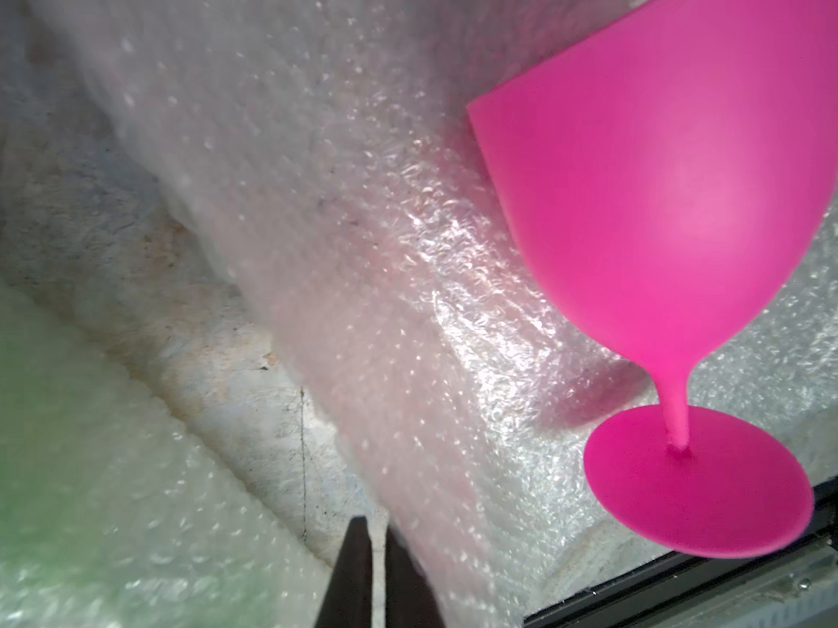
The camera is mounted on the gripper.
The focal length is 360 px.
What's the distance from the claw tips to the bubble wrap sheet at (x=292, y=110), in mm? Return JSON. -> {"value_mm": 127}
